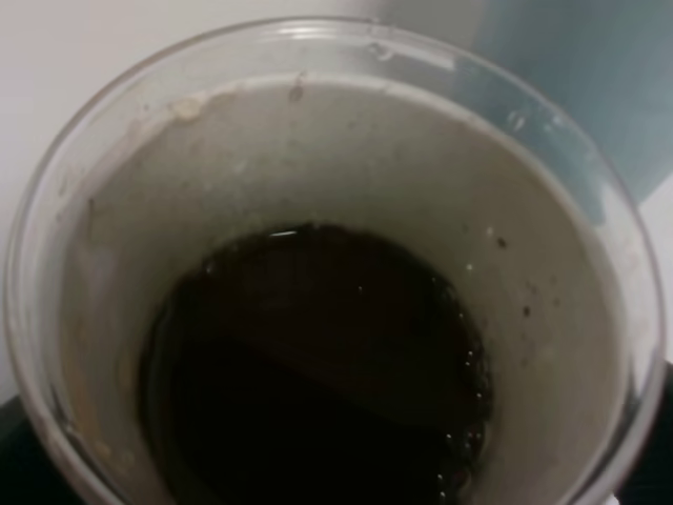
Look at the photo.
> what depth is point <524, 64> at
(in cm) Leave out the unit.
14.6
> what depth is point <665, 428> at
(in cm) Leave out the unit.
10.2
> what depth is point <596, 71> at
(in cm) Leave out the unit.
14.0
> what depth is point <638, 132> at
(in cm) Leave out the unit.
16.4
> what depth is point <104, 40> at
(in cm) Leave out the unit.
20.3
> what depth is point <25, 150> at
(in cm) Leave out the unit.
17.6
